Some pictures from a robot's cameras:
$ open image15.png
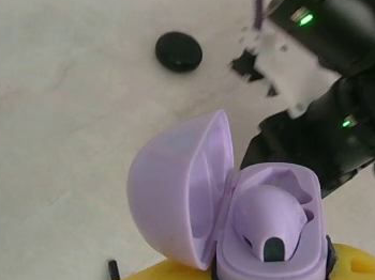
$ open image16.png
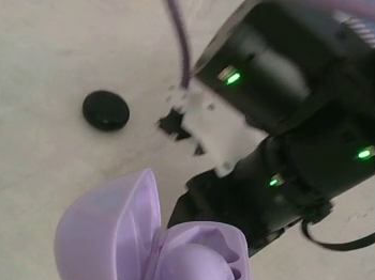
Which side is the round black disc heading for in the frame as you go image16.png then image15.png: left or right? right
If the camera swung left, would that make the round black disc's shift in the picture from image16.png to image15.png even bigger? yes
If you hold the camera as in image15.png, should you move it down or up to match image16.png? up
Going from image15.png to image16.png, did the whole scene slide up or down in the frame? down
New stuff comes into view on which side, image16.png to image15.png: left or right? left
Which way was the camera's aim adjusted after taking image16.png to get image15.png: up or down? down
